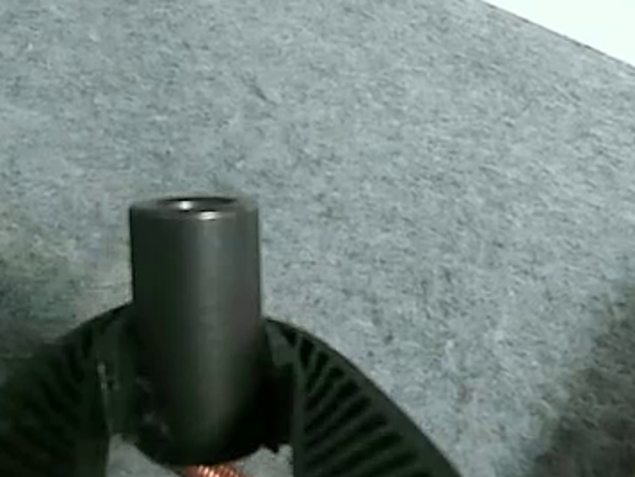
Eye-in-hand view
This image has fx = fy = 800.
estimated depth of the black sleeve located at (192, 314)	118 mm
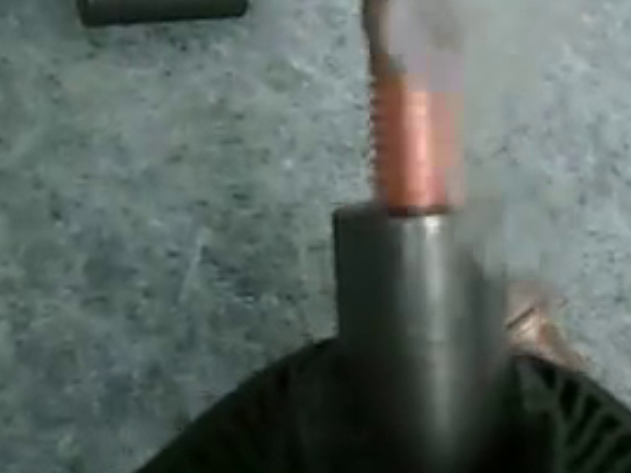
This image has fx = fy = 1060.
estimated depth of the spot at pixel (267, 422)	112 mm
